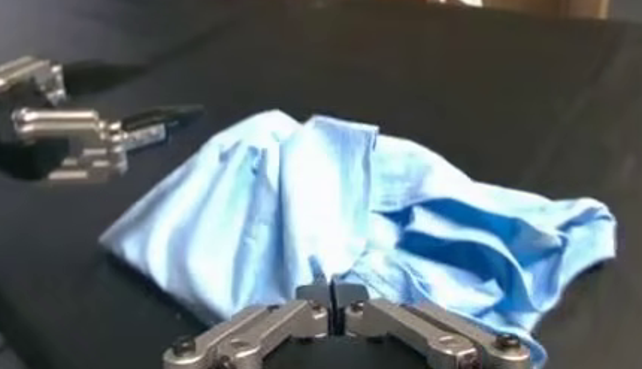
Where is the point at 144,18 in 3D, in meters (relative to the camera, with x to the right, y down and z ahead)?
(-0.299, -0.280, 0.811)

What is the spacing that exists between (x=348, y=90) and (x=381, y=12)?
200 mm

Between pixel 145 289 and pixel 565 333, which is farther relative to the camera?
pixel 145 289

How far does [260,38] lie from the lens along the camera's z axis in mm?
650

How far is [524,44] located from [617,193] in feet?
0.77

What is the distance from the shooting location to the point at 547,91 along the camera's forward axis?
0.43 meters

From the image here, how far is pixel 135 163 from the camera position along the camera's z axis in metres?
0.46

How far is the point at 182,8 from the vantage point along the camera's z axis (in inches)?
32.15

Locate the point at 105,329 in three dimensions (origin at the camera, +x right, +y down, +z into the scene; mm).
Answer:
(-139, 93, 313)

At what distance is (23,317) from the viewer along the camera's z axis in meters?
0.33

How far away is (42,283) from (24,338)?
0.158ft

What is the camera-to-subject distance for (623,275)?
11.06 inches

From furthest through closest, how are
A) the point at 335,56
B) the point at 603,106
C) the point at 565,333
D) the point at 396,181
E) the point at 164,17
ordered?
the point at 164,17, the point at 335,56, the point at 603,106, the point at 396,181, the point at 565,333

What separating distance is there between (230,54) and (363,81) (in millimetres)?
207

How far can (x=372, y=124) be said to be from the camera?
1.455 feet

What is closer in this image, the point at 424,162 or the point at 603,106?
the point at 424,162

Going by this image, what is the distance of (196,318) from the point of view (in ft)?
1.00

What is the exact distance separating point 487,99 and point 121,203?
0.34 meters

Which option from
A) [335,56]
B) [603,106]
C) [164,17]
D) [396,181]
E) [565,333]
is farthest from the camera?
[164,17]

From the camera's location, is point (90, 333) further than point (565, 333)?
Yes

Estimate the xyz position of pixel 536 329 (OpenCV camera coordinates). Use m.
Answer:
(0.114, 0.076, 0.264)

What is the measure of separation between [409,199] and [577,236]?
0.317 ft

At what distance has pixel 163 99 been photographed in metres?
0.56
